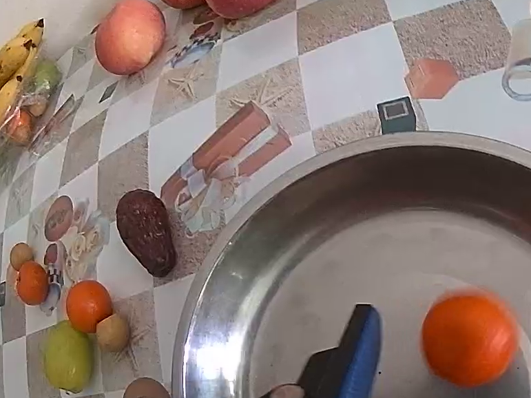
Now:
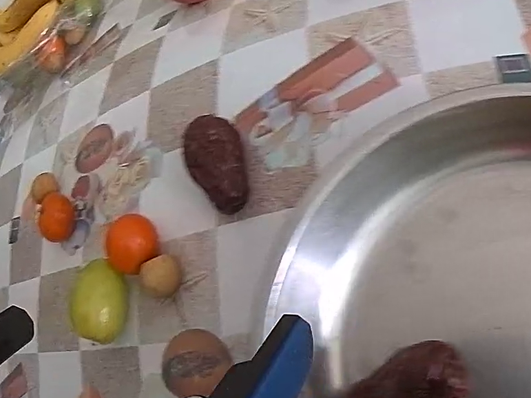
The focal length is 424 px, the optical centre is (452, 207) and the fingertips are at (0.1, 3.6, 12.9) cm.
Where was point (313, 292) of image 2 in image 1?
[219, 346]
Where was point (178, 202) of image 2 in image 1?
[124, 266]
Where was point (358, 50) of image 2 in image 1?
[256, 114]
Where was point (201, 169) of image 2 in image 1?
[132, 240]
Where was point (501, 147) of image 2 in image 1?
[375, 196]
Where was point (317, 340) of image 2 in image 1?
[223, 391]
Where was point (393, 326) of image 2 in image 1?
[289, 374]
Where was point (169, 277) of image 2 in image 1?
[118, 334]
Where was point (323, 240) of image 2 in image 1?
[222, 301]
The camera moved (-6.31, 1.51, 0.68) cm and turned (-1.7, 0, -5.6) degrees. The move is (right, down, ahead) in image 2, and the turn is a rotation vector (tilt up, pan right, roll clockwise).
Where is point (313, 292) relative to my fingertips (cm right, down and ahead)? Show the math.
Same point in image 1: (219, 346)
Lens distortion: too large to triangulate
Estimated depth ≈ 18.4 cm
Right of the camera ≈ -6.4 cm
Down from the camera ≈ 3.9 cm
From the fingertips = (right, down, depth) − fingertips = (-6.4, 3.9, 18.4) − (0.1, 3.6, 12.9) = (-6.5, 0.3, 5.5) cm
Between the fingers? no
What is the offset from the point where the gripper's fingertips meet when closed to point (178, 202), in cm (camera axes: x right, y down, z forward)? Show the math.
Same point in image 1: (124, 266)
Lens distortion: too large to triangulate
Estimated depth ≈ 22.5 cm
Right of the camera ≈ -17.1 cm
Down from the camera ≈ -0.3 cm
From the fingertips = (right, down, depth) − fingertips = (-17.1, -0.3, 22.5) − (0.1, 3.6, 12.9) = (-17.2, -3.9, 9.6) cm
Between the fingers? no
